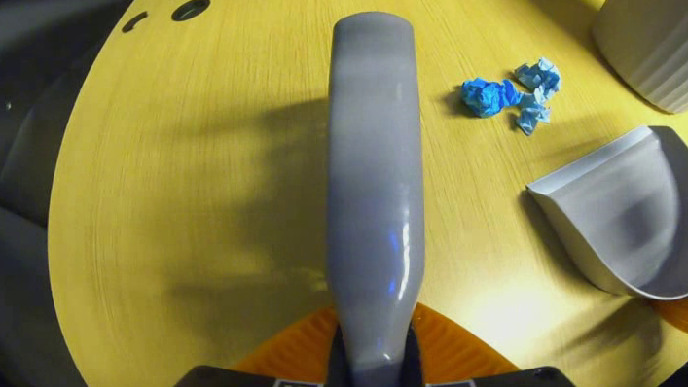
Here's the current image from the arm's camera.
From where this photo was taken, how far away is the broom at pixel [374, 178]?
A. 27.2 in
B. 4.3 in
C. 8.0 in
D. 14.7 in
B
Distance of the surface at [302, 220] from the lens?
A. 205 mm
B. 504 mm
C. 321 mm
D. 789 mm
A
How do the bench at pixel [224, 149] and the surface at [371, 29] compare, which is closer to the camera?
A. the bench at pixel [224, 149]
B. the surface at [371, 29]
B
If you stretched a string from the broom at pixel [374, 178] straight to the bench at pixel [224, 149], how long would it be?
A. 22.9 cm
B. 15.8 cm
B
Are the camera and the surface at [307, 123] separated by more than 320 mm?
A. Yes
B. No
B
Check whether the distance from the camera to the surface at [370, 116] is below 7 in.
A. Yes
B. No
A
